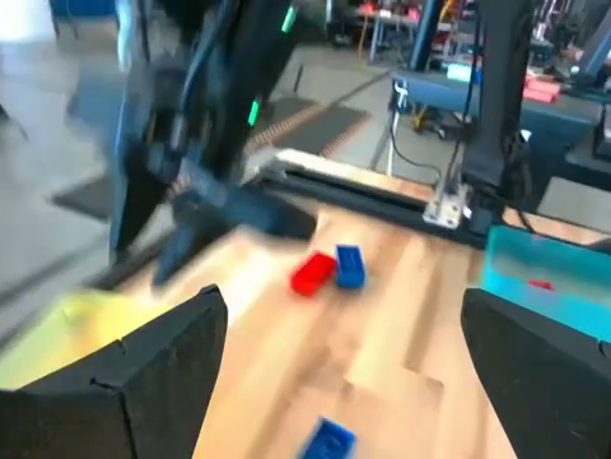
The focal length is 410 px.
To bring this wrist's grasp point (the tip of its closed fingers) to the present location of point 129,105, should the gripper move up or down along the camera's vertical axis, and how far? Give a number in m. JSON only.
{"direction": "up", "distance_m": 0.079}

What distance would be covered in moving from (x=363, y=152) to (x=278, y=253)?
2.86 meters

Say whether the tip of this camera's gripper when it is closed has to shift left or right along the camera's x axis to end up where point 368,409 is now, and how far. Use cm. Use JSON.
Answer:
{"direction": "right", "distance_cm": 4.5}

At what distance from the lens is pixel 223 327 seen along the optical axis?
0.10m

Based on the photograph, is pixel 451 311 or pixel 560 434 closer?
pixel 560 434

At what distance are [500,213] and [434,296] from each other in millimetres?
195

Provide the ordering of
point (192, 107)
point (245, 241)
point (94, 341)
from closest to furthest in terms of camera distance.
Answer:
point (192, 107) < point (94, 341) < point (245, 241)

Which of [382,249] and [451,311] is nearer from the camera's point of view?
[451,311]

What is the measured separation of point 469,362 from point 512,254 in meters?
0.21

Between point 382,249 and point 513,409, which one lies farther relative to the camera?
point 382,249

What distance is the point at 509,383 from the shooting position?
0.278 feet

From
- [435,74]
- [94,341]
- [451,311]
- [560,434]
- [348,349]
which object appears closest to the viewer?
[560,434]

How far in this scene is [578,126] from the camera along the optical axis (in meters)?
0.83

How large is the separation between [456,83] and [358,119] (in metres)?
3.11

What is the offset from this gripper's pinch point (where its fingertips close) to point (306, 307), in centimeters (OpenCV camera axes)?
(-1.0, 6.9, 36.1)

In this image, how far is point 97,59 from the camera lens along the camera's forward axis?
4.86 m

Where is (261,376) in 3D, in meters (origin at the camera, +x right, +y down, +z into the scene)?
(-0.041, 0.137, 0.383)

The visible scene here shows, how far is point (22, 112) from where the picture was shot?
3.31 metres

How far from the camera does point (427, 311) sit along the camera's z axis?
1.585 feet

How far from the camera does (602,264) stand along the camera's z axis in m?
0.52

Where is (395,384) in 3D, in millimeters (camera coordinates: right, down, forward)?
(86, 148, 390)

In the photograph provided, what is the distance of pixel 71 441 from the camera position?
0.05 metres

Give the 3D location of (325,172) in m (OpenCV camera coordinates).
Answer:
(0.037, -0.104, 0.761)

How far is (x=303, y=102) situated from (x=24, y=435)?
4454 millimetres

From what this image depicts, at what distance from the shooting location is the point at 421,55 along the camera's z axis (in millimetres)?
1016

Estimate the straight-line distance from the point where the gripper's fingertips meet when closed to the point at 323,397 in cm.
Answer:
29.4

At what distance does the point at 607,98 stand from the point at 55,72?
4927 millimetres
